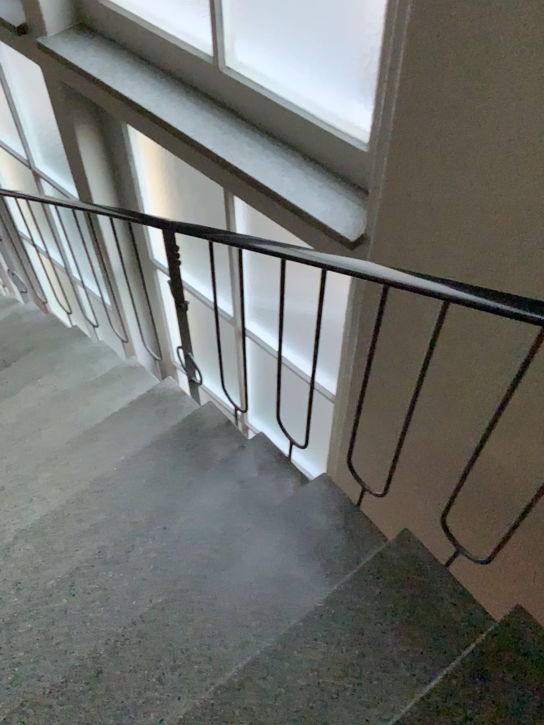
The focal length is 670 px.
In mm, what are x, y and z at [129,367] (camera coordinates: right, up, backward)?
(-685, -22, -3252)

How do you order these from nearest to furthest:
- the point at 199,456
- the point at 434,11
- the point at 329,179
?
the point at 434,11 → the point at 329,179 → the point at 199,456

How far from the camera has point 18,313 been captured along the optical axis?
425cm

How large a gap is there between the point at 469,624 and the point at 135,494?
3.95 ft

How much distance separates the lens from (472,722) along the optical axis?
1318 millimetres

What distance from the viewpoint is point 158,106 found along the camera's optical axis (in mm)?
2235

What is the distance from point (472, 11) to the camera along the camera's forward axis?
1174mm

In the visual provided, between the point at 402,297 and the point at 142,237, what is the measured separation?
168cm

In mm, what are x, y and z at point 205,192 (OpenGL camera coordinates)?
(-280, 719, -2843)

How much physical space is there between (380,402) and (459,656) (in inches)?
35.7

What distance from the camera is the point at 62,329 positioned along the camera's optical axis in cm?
393

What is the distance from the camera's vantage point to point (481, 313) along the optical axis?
149cm

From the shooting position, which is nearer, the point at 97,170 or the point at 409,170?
the point at 409,170

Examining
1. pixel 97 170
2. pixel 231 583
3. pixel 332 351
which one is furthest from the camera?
pixel 97 170

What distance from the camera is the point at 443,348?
180cm

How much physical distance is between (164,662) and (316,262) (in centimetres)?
114

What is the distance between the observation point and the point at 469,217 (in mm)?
1457

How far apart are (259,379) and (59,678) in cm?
165

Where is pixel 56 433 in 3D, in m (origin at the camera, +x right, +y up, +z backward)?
(-0.91, -0.30, -2.86)

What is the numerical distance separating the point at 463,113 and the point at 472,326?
20.8 inches

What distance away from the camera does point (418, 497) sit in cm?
238

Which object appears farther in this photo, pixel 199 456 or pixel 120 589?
pixel 199 456

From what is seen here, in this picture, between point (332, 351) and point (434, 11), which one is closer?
point (434, 11)
